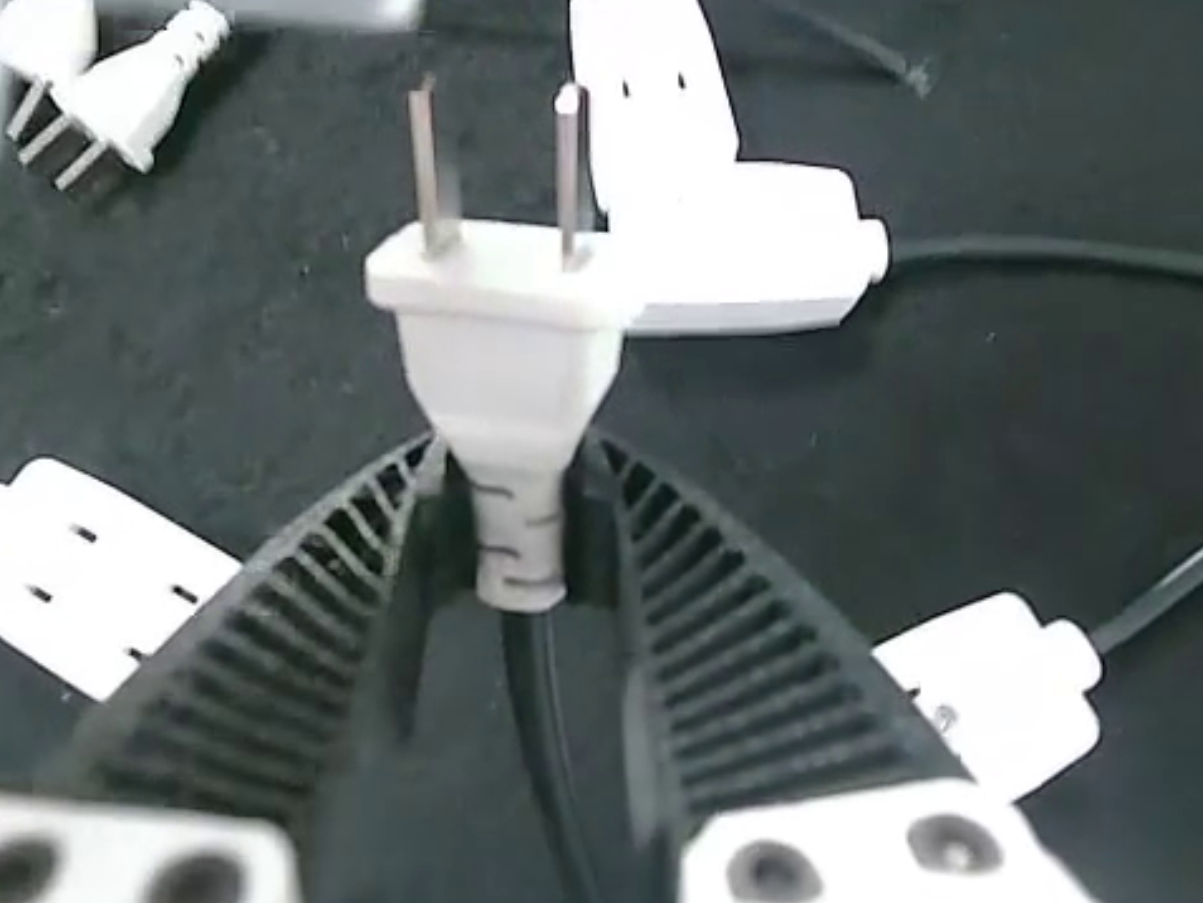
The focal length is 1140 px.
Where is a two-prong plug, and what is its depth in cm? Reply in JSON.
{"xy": [500, 319], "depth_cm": 10.5}
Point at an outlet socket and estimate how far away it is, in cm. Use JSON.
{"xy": [651, 81], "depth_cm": 24.5}
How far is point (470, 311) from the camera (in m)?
0.105
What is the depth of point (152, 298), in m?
0.243
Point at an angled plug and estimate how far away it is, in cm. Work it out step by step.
Pixel: (134, 97)
Opposite edges: (88, 71), (172, 118)
Apparent span = √((172 − 88)² + (118 − 71)²) = 96 px
Real span ≈ 2.1 cm
Depth = focal length × real span ÷ apparent span = 1140 × 2.1 ÷ 96 = 24.9 cm
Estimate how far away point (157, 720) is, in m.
0.086
